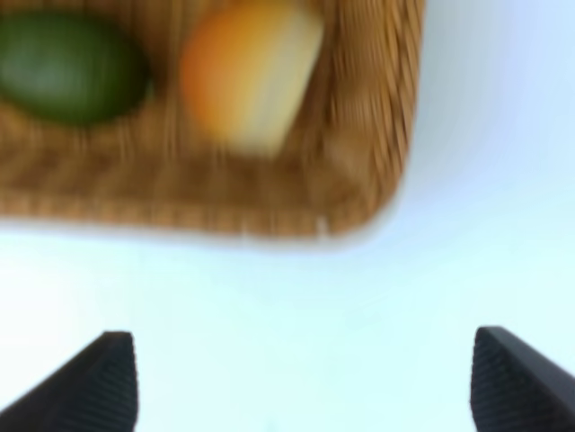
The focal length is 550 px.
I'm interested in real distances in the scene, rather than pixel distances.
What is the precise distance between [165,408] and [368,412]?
124 mm

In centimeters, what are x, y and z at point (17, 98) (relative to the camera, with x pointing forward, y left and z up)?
(25.4, 12.5, 5.4)

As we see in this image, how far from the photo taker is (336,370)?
33.1 cm

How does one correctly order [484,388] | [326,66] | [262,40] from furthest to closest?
[326,66] → [262,40] → [484,388]

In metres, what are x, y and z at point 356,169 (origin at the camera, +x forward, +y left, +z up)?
(0.266, -0.032, 0.023)

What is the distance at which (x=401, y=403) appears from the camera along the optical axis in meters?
0.333

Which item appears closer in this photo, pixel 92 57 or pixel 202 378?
pixel 92 57

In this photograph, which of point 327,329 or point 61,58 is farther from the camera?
point 327,329

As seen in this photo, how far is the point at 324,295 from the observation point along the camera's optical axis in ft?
1.063

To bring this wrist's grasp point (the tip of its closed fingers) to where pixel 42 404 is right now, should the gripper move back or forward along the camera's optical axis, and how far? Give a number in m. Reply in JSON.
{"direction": "back", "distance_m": 0.033}

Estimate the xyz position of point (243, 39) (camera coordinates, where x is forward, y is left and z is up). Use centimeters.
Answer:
(24.7, 2.1, 8.0)

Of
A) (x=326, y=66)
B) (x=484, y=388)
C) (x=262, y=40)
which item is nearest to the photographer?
(x=484, y=388)

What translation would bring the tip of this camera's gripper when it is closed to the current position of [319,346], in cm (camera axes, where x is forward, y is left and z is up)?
(20.9, -1.5, -4.8)

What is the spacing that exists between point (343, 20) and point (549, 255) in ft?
0.577

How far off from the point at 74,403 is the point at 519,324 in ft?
0.951

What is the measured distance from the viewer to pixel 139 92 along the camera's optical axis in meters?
0.274

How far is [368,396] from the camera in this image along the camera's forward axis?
0.333 meters

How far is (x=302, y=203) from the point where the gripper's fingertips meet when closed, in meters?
0.137

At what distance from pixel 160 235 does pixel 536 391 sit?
25.9 cm

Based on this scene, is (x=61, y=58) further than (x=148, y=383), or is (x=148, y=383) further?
(x=148, y=383)

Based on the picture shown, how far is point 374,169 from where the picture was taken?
0.828 ft

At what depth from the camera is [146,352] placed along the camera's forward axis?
0.333 metres

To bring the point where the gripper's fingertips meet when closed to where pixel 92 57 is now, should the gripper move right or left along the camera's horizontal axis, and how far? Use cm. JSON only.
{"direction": "left", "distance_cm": 9.2}

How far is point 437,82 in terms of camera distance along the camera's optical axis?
0.303 meters

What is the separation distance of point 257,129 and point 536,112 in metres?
0.157

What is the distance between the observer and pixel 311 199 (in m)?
0.258
